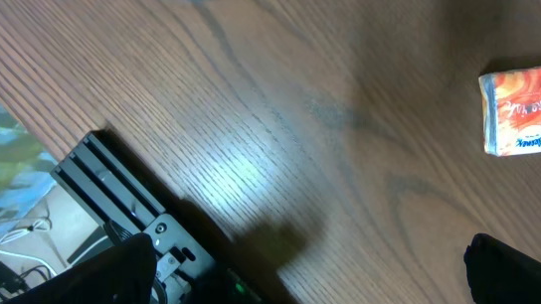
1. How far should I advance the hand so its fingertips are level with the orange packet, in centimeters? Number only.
18.9
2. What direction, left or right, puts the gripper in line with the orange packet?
right
